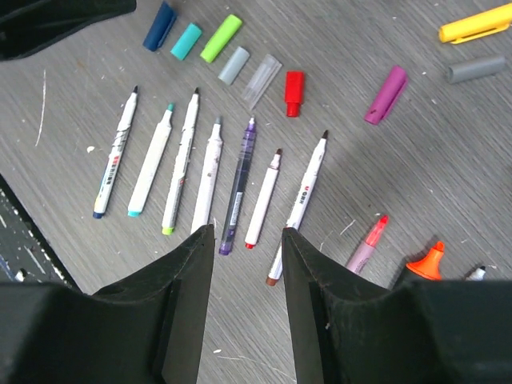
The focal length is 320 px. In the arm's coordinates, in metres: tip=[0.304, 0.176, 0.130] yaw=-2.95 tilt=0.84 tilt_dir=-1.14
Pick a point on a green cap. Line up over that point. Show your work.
Green cap: pixel (228, 28)
Where the gripper would land: (285, 208)
Error right in the image ≈ -0.044 m
Error up in the image ≈ 0.146 m
Image right, in the arm's axes = (cos(yaw), sin(yaw)) = (cos(-2.95), sin(-2.95)) = (-0.982, -0.190)
Image up, in the arm's axes = (-sin(yaw), cos(yaw)) = (0.190, -0.982)
Move = error right × image right + error up × image up = -0.044 × (-0.982, -0.190) + 0.146 × (0.190, -0.982) = (0.071, -0.135) m
New position = tip + move = (0.304, 0.176) + (0.071, -0.135) = (0.375, 0.041) m
Length of the move = √(0.071² + (-0.135)²) = 0.153 m
Lined up already (within 0.02 m)? 0.153 ≥ 0.02, so no
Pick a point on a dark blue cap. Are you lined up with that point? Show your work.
Dark blue cap: pixel (166, 16)
Where the gripper would land: (285, 208)
Error right in the image ≈ -0.101 m
Error up in the image ≈ 0.163 m
Image right, in the arm's axes = (cos(yaw), sin(yaw)) = (cos(-2.95), sin(-2.95)) = (-0.982, -0.190)
Image up, in the arm's axes = (-sin(yaw), cos(yaw)) = (0.190, -0.982)
Move = error right × image right + error up × image up = -0.101 × (-0.982, -0.190) + 0.163 × (0.190, -0.982) = (0.130, -0.141) m
New position = tip + move = (0.304, 0.176) + (0.130, -0.141) = (0.434, 0.035) m
Length of the move = √(0.130² + (-0.141)²) = 0.192 m
Lined up (within 0.02 m)? 0.192 ≥ 0.02, so no
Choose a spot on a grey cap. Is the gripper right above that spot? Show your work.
Grey cap: pixel (238, 59)
Where the gripper would land: (285, 208)
Error right in the image ≈ -0.036 m
Error up in the image ≈ 0.121 m
Image right, in the arm's axes = (cos(yaw), sin(yaw)) = (cos(-2.95), sin(-2.95)) = (-0.982, -0.190)
Image up, in the arm's axes = (-sin(yaw), cos(yaw)) = (0.190, -0.982)
Move = error right × image right + error up × image up = -0.036 × (-0.982, -0.190) + 0.121 × (0.190, -0.982) = (0.058, -0.112) m
New position = tip + move = (0.304, 0.176) + (0.058, -0.112) = (0.362, 0.064) m
Length of the move = √(0.058² + (-0.112)²) = 0.126 m
Lined up (within 0.02 m)? 0.126 ≥ 0.02, so no
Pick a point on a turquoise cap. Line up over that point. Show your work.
Turquoise cap: pixel (193, 32)
Where the gripper would land: (285, 208)
Error right in the image ≈ -0.076 m
Error up in the image ≈ 0.147 m
Image right, in the arm's axes = (cos(yaw), sin(yaw)) = (cos(-2.95), sin(-2.95)) = (-0.982, -0.190)
Image up, in the arm's axes = (-sin(yaw), cos(yaw)) = (0.190, -0.982)
Move = error right × image right + error up × image up = -0.076 × (-0.982, -0.190) + 0.147 × (0.190, -0.982) = (0.103, -0.130) m
New position = tip + move = (0.304, 0.176) + (0.103, -0.130) = (0.407, 0.046) m
Length of the move = √(0.103² + (-0.130)²) = 0.166 m
Lined up already (within 0.02 m)? 0.166 ≥ 0.02, so no
